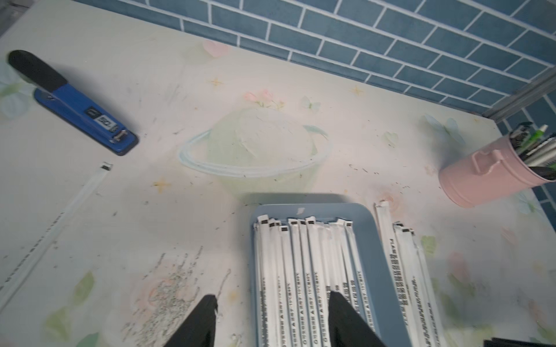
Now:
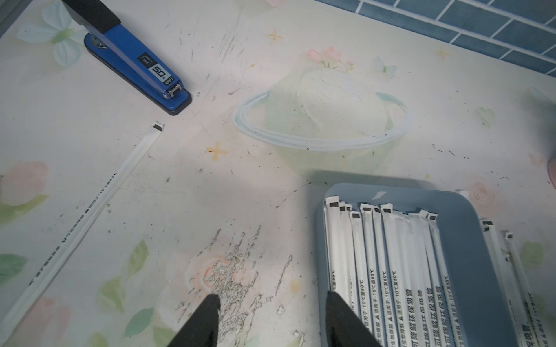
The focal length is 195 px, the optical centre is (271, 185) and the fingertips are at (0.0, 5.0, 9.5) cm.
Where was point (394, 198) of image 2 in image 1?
[314, 211]
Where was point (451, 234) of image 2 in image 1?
[362, 236]
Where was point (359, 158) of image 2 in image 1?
[289, 181]
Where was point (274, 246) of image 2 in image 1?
[215, 262]
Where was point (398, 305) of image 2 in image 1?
[319, 299]
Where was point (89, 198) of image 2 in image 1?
[34, 237]
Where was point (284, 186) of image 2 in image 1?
[224, 209]
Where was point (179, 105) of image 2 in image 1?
[126, 146]
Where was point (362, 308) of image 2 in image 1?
[289, 306]
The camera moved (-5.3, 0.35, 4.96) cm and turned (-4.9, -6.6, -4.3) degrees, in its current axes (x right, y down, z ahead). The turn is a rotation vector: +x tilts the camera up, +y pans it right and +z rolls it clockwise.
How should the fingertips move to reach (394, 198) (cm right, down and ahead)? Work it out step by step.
Match in image 1: (314, 211)
Lens distortion: small
Corrected for the turn = (314, 211) rotated by (4.9, 6.6, 4.3) degrees = (336, 199)
Parallax in x = 336 - 394 = -58 px
Pixels from centre = 336 - 271 = 65 px
Depth = (focal length * move right - pixels from centre * move ahead) / parallax = (195 * (-5.3) - 65 * 4.96) / (-58) = (-1033.5 - 322.4) / (-58) = -1355.9 / (-58) = 23.4 cm
Right of the camera ≈ 14.8 cm
Down from the camera ≈ 1.4 cm
Offset = (right, down, depth) - fingertips = (14.8, 1.4, 23.4) - (0.0, 5.0, 9.5) = (14.8, -3.6, 13.9) cm
If I closed now, would that point be between the fingertips? no
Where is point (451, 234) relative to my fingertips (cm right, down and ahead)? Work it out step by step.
Match in image 1: (362, 236)
Lens distortion: small
Corrected for the turn = (362, 236) rotated by (4.9, 6.6, 4.3) degrees = (385, 229)
Parallax in x = 385 - 451 = -66 px
Pixels from centre = 385 - 271 = 114 px
Depth = (focal length * move right - pixels from centre * move ahead) / parallax = (195 * (-5.3) - 114 * 4.96) / (-66) = (-1033.5 - 565.44) / (-66) = -1598.94 / (-66) = 24.2 cm
Right of the camera ≈ 22.3 cm
Down from the camera ≈ 5.7 cm
Offset = (right, down, depth) - fingertips = (22.3, 5.7, 24.2) - (0.0, 5.0, 9.5) = (22.3, 0.7, 14.7) cm
If I closed now, would that point be between the fingertips? no
